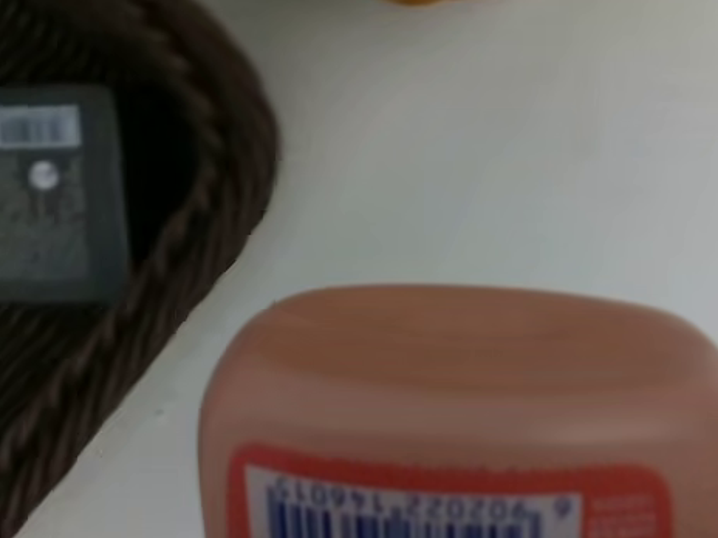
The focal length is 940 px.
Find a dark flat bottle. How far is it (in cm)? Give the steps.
Position in the image: (23, 197)
Opposite edges: (30, 88), (30, 302)
Size in the image = 302 - 88 = 214 px
Physical size ≈ 5.7 cm
Depth = focal length × physical size / size in the image = 940 × 5.7 / 214 = 25.0 cm
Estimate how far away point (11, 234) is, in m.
0.26
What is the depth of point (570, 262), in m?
0.30
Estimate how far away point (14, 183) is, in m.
0.26
